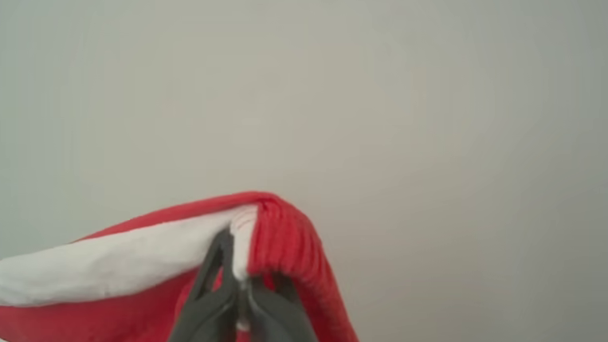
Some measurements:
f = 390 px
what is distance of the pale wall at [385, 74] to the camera Around 284 millimeters
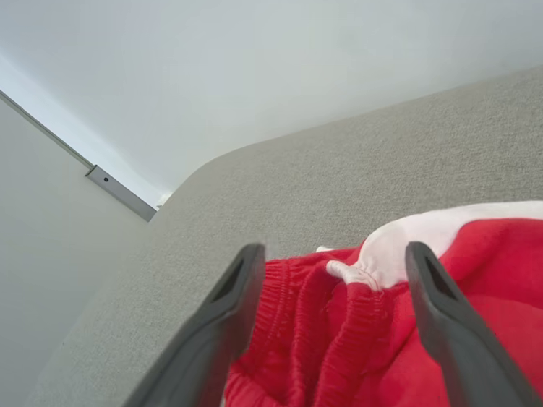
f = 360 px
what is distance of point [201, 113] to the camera Around 645 millimeters
